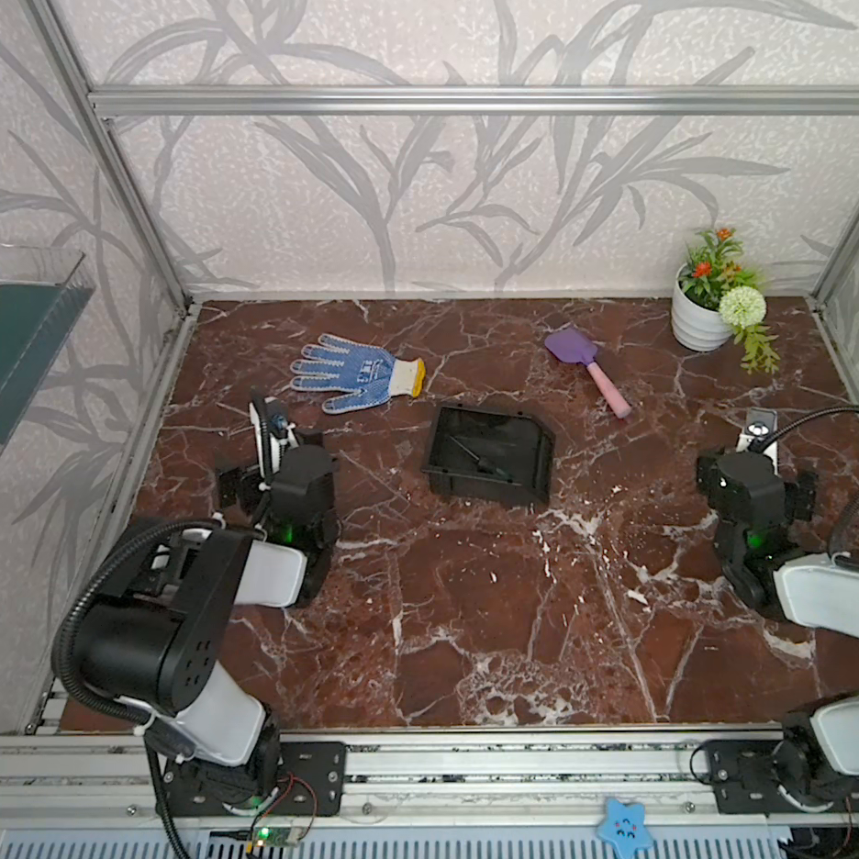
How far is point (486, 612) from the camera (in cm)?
87.5
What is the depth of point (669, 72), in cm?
96.2
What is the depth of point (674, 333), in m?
1.170
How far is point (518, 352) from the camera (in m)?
1.157
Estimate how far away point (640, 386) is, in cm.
111.2
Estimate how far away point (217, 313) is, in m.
1.214
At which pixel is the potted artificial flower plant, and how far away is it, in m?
(721, 299), 1.036 m
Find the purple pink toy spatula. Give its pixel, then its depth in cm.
(566, 342), 116.9 cm
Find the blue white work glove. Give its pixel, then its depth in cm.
(362, 376), 111.7 cm
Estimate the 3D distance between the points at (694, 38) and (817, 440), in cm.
62.2
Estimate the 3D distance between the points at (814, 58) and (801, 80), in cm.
3.4
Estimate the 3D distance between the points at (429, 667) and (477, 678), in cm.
6.1
